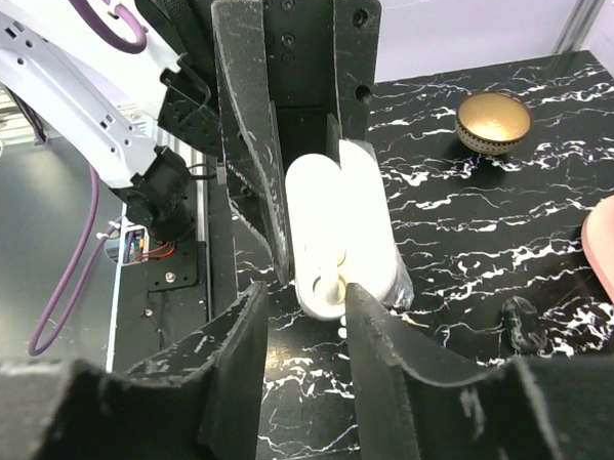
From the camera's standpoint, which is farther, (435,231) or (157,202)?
(435,231)

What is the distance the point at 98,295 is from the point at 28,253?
5.93 inches

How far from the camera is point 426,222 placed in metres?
0.581

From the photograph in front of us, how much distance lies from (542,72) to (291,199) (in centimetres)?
78.0

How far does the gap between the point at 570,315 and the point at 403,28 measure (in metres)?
0.541

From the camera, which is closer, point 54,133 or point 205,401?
point 205,401

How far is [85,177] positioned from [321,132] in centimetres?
60.5

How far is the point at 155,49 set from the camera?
11.75 inches

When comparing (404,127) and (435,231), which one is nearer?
(435,231)

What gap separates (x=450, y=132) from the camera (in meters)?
0.674

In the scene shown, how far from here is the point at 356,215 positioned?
150mm

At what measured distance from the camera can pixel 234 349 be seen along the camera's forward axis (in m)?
0.085

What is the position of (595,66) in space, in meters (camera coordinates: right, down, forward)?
(0.535, -0.304, 0.740)

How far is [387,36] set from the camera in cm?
72.6

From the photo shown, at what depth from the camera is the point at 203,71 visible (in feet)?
0.942

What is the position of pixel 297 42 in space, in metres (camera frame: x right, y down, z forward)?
(-0.004, -0.088, 0.189)

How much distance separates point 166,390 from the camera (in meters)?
0.047
